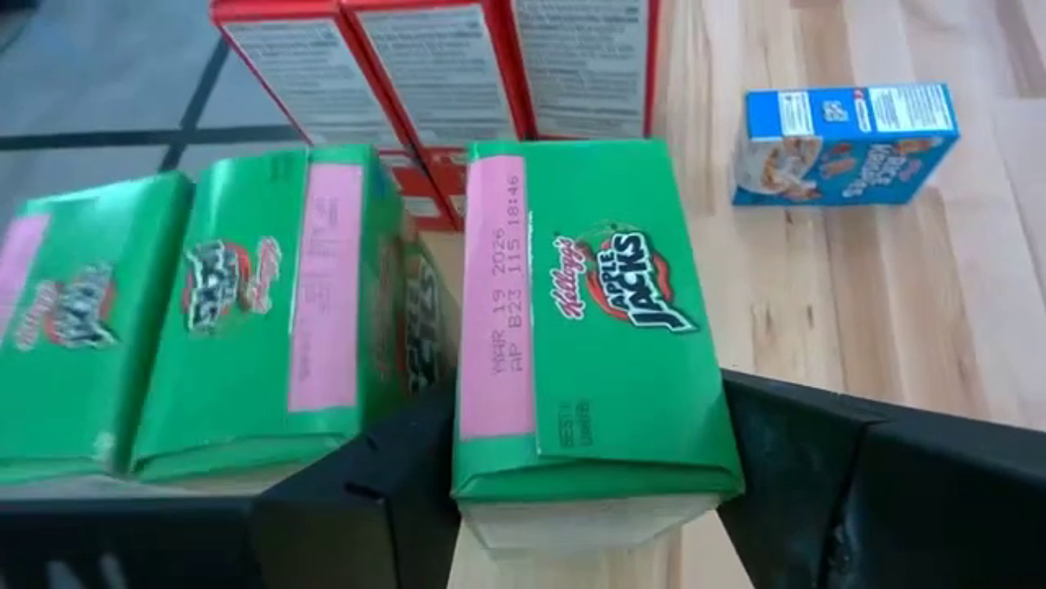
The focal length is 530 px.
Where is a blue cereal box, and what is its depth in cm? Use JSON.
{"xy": [840, 146], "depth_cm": 33.3}
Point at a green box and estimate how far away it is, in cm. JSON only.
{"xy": [89, 252], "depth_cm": 11.1}
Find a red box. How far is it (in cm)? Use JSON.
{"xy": [288, 35], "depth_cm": 15.9}
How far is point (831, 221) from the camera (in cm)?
38.5
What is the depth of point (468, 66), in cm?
15.9
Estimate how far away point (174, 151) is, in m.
1.626
